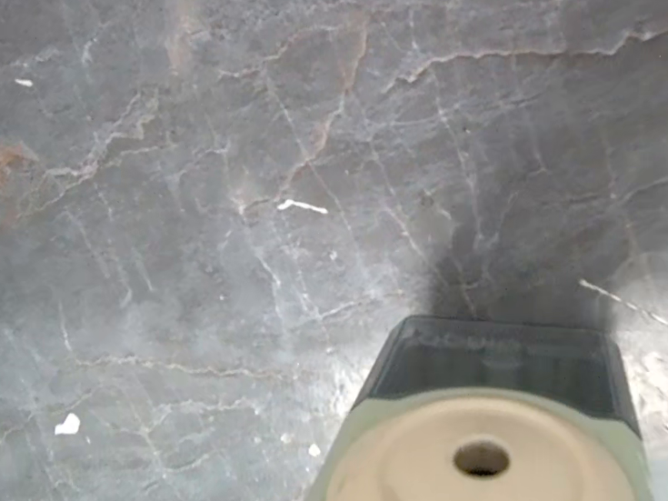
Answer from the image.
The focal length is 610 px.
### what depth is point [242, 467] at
0.208m or so.

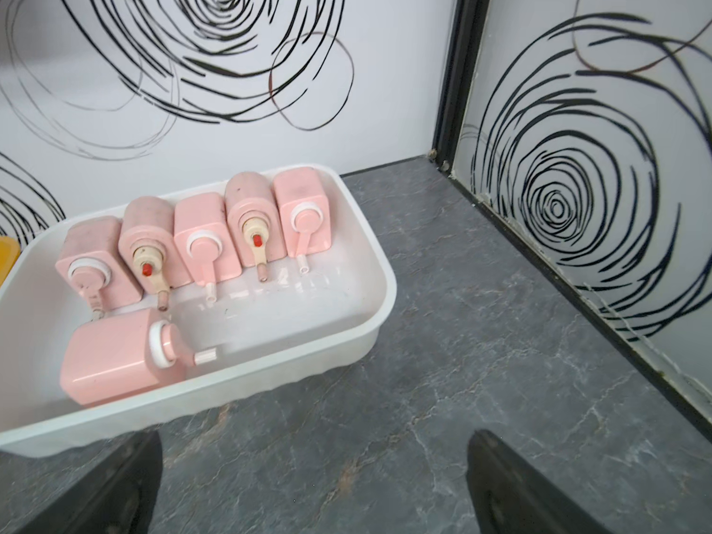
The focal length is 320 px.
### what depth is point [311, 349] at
0.224m or so.

